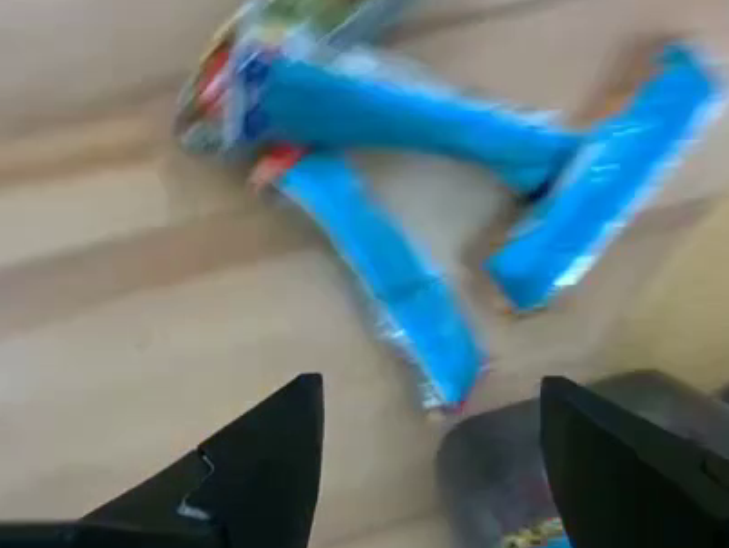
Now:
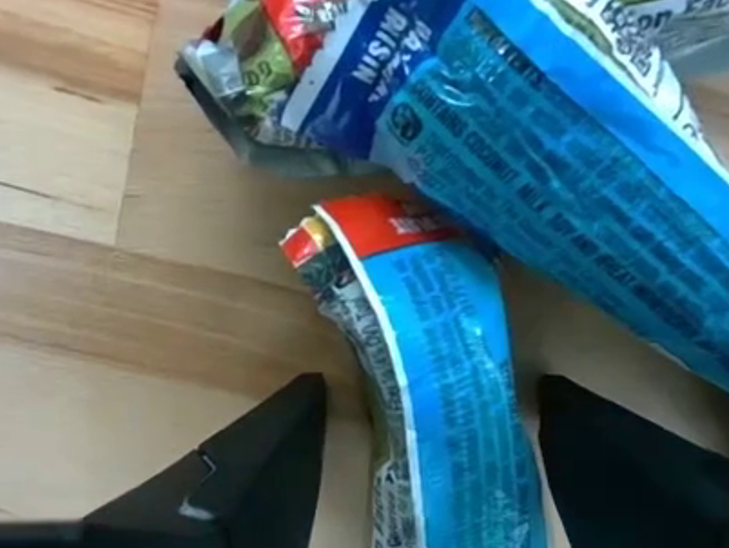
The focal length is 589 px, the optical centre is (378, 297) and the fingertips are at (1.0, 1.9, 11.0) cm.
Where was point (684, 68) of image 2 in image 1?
[375, 31]
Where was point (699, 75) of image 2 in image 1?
[387, 22]
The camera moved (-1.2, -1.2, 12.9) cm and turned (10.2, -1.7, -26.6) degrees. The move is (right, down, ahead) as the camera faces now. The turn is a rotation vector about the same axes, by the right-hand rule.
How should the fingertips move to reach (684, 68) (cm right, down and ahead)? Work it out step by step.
Match in image 1: (375, 31)
Lens distortion: small
With the camera's turn undone = (375, 31) rotated by (-10.2, 1.7, 26.6) degrees = (481, 174)
Shift in x = 481 - 684 = -203 px
Pixels from centre = 481 - 378 = 103 px
Depth = (focal length × move right - pixels from centre × move ahead) / shift = (589 × (-1.2) - 103 × 12.9) / (-203) = (-706.8 - 1328.7) / (-203) = -2035.5 / (-203) = 10.0 cm
Right of the camera = (x - centre x) × depth / focal length = (684 - 378) × 10.0 / 589 = 5.2 cm
Down from the camera = (y - centre y) × depth / focal length = (68 - 297) × 10.0 / 589 = -3.9 cm
From the fingertips = (right, down, depth) - fingertips = (5.2, -3.9, 10.0) - (1.0, 1.9, 11.0) = (4.2, -5.8, -1.0) cm
Between the fingers? no
